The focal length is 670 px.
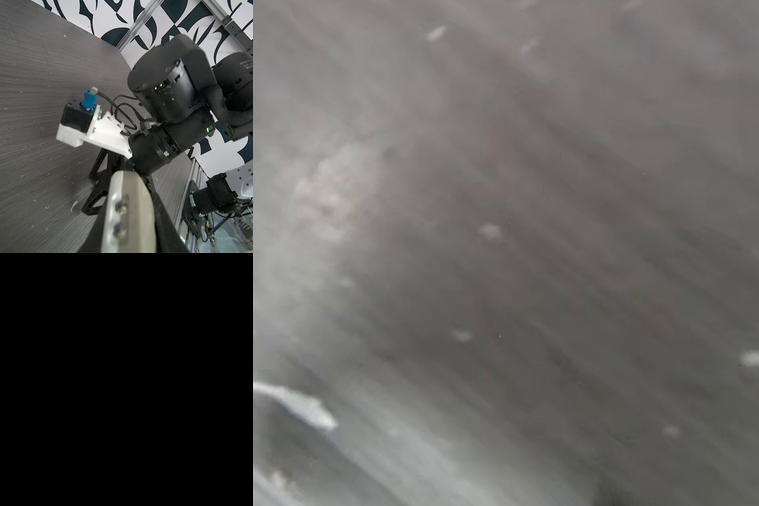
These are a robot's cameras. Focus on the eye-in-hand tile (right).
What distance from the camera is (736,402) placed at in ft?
0.31

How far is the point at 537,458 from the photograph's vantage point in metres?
0.10

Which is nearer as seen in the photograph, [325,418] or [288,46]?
[288,46]

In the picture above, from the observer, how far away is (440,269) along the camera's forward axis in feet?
0.30

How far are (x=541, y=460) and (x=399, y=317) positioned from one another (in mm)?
28

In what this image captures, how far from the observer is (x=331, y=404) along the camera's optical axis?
4.04 inches

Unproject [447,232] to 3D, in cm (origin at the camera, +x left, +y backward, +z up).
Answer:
(0.8, -8.9, 0.3)

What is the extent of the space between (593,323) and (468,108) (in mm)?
32

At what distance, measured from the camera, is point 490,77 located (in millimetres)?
81

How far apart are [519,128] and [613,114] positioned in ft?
0.04

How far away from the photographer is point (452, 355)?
0.10 metres

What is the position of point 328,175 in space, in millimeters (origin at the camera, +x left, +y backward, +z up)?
(24, -88, 10)

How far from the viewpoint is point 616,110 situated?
0.266 ft

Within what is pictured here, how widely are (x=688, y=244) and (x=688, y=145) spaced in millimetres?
12

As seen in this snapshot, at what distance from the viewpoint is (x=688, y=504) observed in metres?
0.10

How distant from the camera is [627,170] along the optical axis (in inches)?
3.30

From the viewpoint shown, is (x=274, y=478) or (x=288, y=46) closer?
(x=288, y=46)

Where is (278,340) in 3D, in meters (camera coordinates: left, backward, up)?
(0.035, -0.099, -0.012)

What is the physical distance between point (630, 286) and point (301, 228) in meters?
0.04

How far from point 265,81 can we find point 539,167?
1.47 inches
